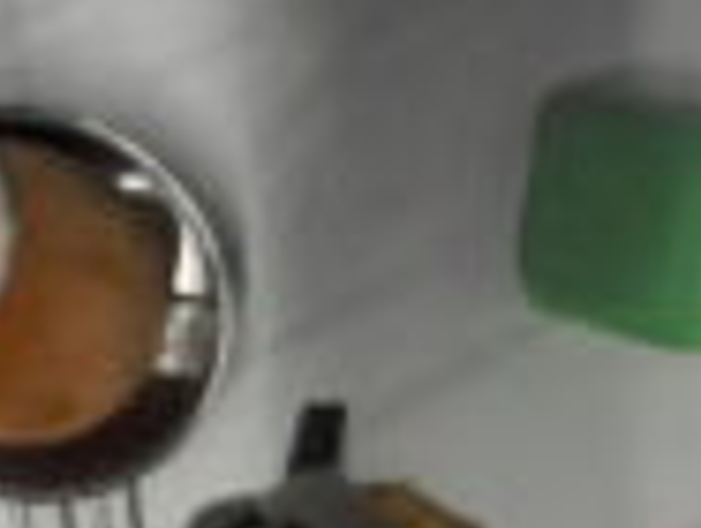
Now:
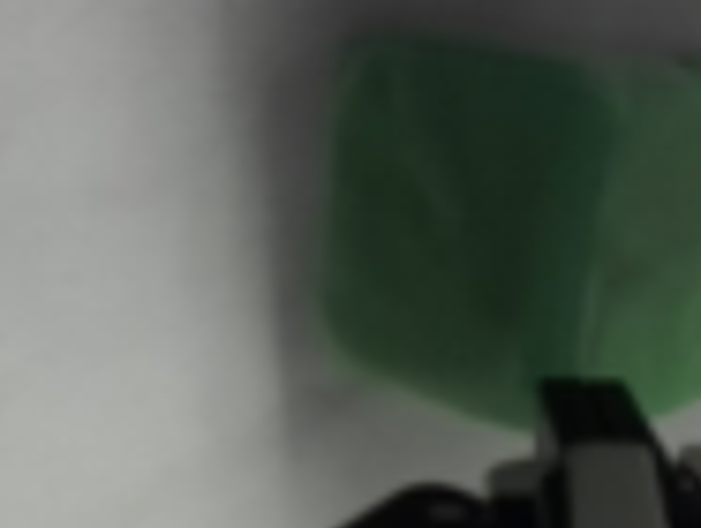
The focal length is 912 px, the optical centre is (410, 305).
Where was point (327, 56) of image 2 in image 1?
[533, 118]
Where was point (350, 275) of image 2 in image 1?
[550, 252]
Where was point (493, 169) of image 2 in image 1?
[650, 190]
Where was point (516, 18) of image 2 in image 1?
[651, 97]
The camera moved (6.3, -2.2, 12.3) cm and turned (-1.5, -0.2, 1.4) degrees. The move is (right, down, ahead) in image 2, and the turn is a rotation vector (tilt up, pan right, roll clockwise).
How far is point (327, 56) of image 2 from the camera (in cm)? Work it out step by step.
Same point in image 1: (533, 118)
Lens distortion: small
Without the rotation = (533, 118) rotated by (1.5, 0.2, -1.4) degrees = (532, 90)
Disparity in x = 532 - 327 = 205 px
Pixels from centre = 532 - 410 = 122 px
Depth = (focal length * move right - pixels from centre * move ahead) / disparity = (912 * 6.3 - 122 * 12.3) / 205 = (5745.6 - 1500.6) / 205 = 4245 / 205 = 20.7 cm
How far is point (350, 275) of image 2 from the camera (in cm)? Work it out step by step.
Same point in image 1: (550, 252)
Lens distortion: small
Without the rotation = (550, 252) rotated by (1.5, 0.2, -1.4) degrees = (552, 225)
Disparity in x = 552 - 350 = 202 px
Pixels from centre = 552 - 410 = 142 px
Depth = (focal length * move right - pixels from centre * move ahead) / disparity = (912 * 6.3 - 142 * 12.3) / 202 = (5745.6 - 1746.6) / 202 = 3999 / 202 = 19.8 cm
